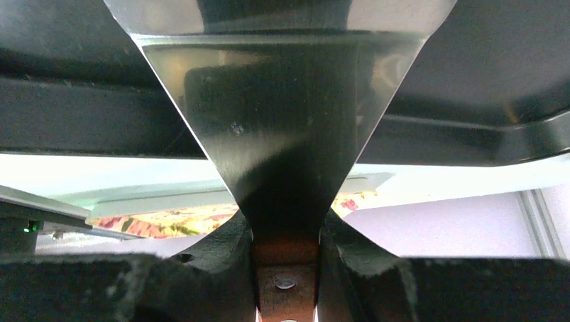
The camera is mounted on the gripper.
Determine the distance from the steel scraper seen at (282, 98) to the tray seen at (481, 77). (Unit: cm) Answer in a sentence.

The tray seen at (481, 77) lies at a distance from the steel scraper seen at (282, 98) of about 12.6 centimeters.

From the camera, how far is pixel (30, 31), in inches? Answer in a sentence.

Looking through the camera, pixel (30, 31) is about 3.6 inches away.

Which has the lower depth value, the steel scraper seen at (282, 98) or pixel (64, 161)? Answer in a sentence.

Of the steel scraper seen at (282, 98) and pixel (64, 161), the camera is closer to the steel scraper seen at (282, 98).

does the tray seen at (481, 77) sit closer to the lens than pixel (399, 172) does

yes

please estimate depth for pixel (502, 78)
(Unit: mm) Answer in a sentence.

The estimated depth of pixel (502, 78) from the camera is 148 millimeters.

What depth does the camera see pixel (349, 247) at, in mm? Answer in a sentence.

Pixel (349, 247) is at a depth of 81 millimeters.

